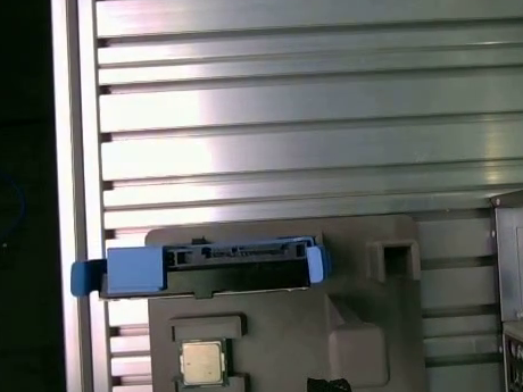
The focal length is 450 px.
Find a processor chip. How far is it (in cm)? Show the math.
Position in the image: (202, 361)
Endpoints: (201, 340), (203, 384)
Apparent size = sqrt((203 - 201)^2 + (384 - 340)^2) = 44 px
True size ≈ 3.3 cm
Distance from the camera = focal length * true size / apparent size = 450 * 3.3 / 44 = 33.8 cm
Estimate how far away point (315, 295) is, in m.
0.36
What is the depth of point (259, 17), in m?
0.37
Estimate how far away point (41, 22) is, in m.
1.19
